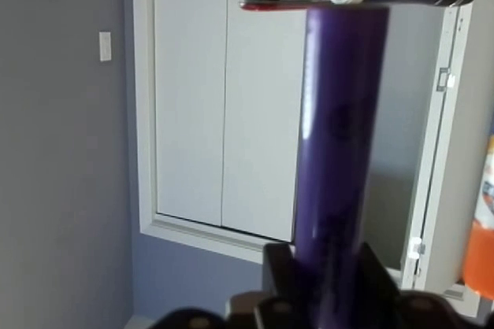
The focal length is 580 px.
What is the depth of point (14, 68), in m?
1.990
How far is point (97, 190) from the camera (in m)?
2.521
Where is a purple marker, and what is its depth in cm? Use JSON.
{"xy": [347, 31], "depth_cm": 11.7}
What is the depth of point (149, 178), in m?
2.695
